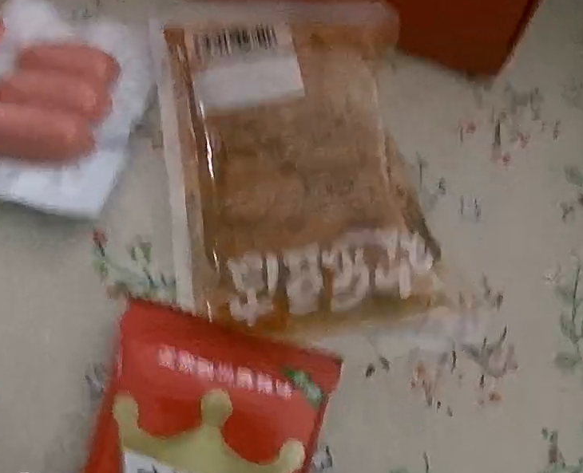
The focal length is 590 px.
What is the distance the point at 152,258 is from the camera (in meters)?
0.176

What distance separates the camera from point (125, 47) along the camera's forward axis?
21.6cm

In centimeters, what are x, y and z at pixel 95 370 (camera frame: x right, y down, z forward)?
(-5.4, 3.6, 15.6)

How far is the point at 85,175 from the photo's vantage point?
17.8 centimetres

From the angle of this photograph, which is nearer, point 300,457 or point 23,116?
point 300,457

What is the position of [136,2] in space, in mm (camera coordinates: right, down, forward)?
(-60, -100, 232)

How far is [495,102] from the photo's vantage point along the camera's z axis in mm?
237

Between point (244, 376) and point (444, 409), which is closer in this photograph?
point (244, 376)

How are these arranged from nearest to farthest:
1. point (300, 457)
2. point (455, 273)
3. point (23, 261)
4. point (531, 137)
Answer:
1. point (300, 457)
2. point (23, 261)
3. point (455, 273)
4. point (531, 137)

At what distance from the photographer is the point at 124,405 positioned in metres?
0.141

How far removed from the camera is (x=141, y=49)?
0.712 feet

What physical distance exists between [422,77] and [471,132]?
0.100 feet

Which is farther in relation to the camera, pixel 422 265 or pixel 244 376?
pixel 422 265

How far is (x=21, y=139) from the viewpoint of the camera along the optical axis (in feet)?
0.573

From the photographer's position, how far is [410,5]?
0.216 m

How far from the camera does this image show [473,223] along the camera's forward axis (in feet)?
0.666

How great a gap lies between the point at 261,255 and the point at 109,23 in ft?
0.409

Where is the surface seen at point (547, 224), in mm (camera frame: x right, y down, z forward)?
(96, -8, 210)

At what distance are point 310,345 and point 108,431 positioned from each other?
0.196 ft

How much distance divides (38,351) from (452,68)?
189 mm

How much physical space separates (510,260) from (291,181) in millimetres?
83

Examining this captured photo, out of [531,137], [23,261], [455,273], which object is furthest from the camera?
[531,137]

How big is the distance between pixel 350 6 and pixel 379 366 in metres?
0.130
